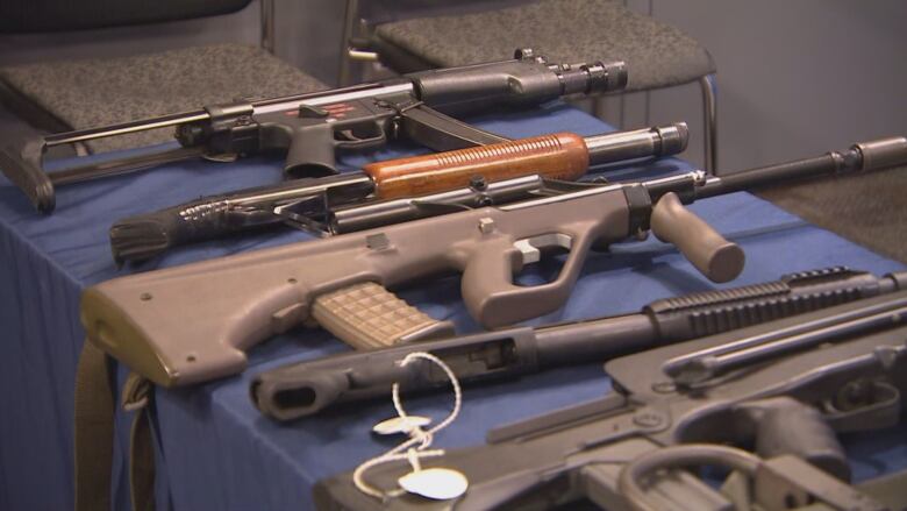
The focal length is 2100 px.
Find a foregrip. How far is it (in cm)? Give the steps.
Position in the image: (764, 302)
Edges: (652, 320), (906, 276)
Size in the image = √((906 − 652)² + (320 − 276)²) = 258 px
Actual size ≈ 21.8 cm
Depth = focal length × actual size / size in the image = 2100 × 21.8 / 258 = 177.4 cm
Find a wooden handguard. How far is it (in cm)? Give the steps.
Position in the image: (481, 163)
Edges: (365, 172), (586, 151)
Size in the image = √((586 − 365)² + (172 − 151)²) = 222 px
Actual size ≈ 22.4 cm
Depth = focal length × actual size / size in the image = 2100 × 22.4 / 222 = 211.9 cm
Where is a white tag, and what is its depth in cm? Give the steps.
Position in the image: (435, 483)
Edges: (397, 481), (468, 484)
Size in the image = √((468 − 397)² + (484 − 481)²) = 71 px
Actual size ≈ 5.3 cm
Depth = focal length × actual size / size in the image = 2100 × 5.3 / 71 = 156.8 cm
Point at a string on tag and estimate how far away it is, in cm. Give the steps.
Position in the image: (414, 433)
Edges: (375, 496), (448, 366)
Size in the image = √((448 − 375)² + (496 − 366)²) = 149 px
Actual size ≈ 11.8 cm
Depth = focal length × actual size / size in the image = 2100 × 11.8 / 149 = 166.3 cm
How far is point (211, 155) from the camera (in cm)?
229.3
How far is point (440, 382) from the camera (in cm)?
173.5
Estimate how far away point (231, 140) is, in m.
2.27
